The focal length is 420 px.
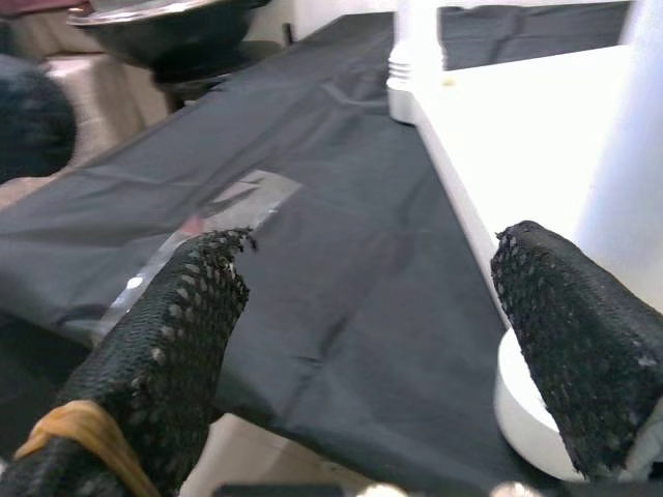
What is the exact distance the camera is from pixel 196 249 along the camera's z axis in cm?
8.6

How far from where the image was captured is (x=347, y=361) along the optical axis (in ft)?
0.73

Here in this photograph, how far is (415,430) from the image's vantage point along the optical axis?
0.636 feet

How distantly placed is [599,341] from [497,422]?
0.472ft

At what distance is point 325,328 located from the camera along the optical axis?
0.24 m

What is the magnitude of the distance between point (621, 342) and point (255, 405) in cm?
18.4

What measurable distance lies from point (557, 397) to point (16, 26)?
113.3cm

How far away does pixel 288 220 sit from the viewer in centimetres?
32.6

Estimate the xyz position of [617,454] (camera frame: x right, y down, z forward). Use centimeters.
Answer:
(4.3, 3.2, 6.3)

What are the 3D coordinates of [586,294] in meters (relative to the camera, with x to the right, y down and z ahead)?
(0.042, 0.008, 0.068)

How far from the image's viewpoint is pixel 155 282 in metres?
0.08

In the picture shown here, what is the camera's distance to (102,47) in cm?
77.2

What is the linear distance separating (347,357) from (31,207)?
348 mm

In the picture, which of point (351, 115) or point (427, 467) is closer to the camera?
point (427, 467)

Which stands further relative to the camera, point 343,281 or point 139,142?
point 139,142

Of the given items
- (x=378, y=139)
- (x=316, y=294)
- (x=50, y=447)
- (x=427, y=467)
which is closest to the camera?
(x=50, y=447)

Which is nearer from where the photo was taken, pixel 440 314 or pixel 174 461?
pixel 174 461

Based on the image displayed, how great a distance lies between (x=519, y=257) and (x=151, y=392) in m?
0.07

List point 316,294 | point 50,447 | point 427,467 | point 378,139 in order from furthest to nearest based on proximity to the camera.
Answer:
point 378,139 → point 316,294 → point 427,467 → point 50,447

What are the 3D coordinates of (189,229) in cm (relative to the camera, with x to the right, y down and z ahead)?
(-11.2, -1.1, 33.0)

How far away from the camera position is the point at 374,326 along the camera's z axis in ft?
0.79

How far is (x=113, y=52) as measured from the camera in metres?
0.78

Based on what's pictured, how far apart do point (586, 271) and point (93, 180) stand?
454 mm
